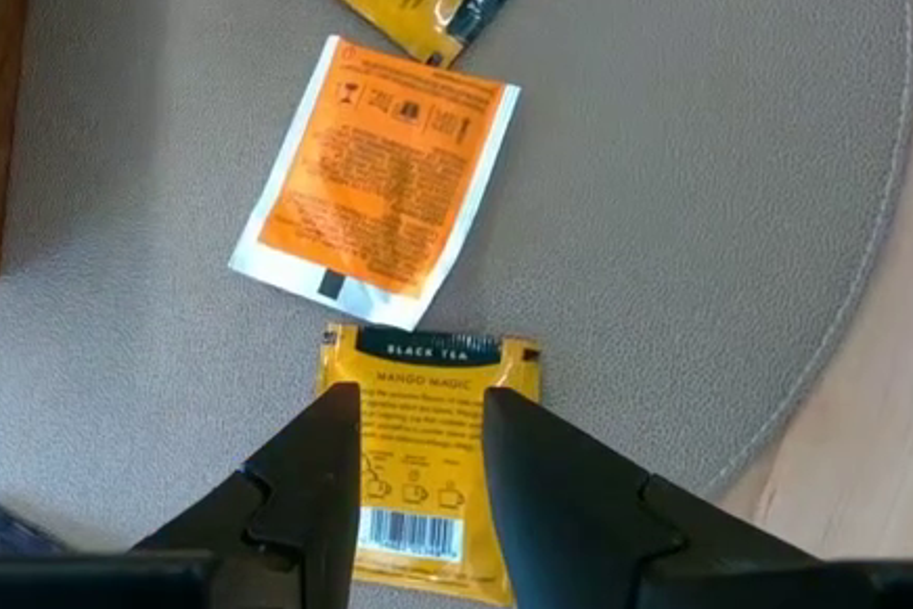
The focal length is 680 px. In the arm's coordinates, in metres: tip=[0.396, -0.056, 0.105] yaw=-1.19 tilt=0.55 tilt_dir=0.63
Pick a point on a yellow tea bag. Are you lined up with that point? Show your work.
Yellow tea bag: at (424, 469)
Going straight down, the gripper lands at: (455, 425)
Gap right in the image ~ -0.010 m
Gap up in the image ~ -0.013 m
Image right, in the arm's axes = (cos(yaw), sin(yaw)) = (cos(-1.19), sin(-1.19)) = (0.372, -0.928)
Image up, in the arm's axes = (-sin(yaw), cos(yaw)) = (0.928, 0.372)
Move = gap right * image right + gap up * image up = -0.010 * (0.372, -0.928) + (-0.013) * (0.928, 0.372) = (-0.016, 0.004) m
Target = tip + move = (0.396, -0.056) + (-0.016, 0.004) = (0.380, -0.052) m
Distance to move = sqrt((-0.016)**2 + 0.004**2) = 0.016 m
Lined up (within 0.02 m)? 0.016 < 0.02, so yes
